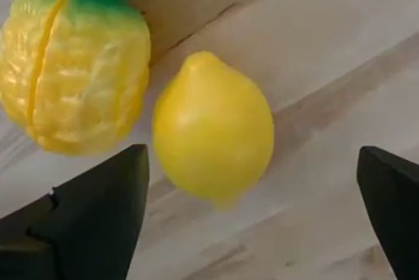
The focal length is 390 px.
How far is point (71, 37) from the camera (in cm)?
12.9
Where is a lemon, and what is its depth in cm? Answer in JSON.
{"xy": [213, 129], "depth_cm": 13.9}
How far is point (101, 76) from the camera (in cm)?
13.5
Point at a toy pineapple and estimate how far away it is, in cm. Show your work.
Location: (73, 66)
Opposite edges: (10, 12), (150, 37)
Apparent span = √((150 − 10)² + (37 − 12)²) = 142 px
True span ≈ 4.9 cm
Distance = focal length × true span / apparent span = 390 × 4.9 / 142 = 13.5 cm
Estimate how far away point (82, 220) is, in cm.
6.6
